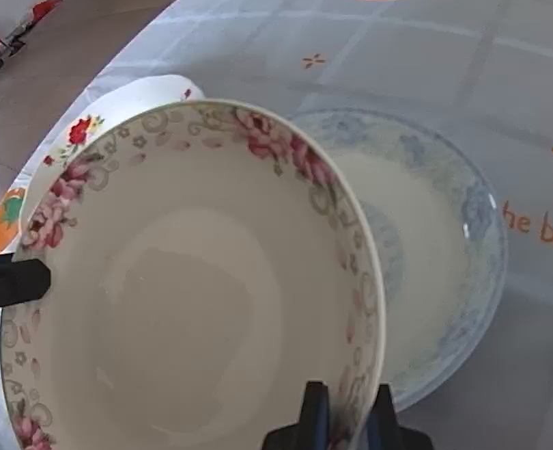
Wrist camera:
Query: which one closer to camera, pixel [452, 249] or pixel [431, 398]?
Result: pixel [431, 398]
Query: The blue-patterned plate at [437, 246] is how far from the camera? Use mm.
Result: 201
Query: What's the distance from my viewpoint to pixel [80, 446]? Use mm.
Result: 151
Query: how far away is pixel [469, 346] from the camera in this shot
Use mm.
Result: 148
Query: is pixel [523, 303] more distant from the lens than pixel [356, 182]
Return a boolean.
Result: false
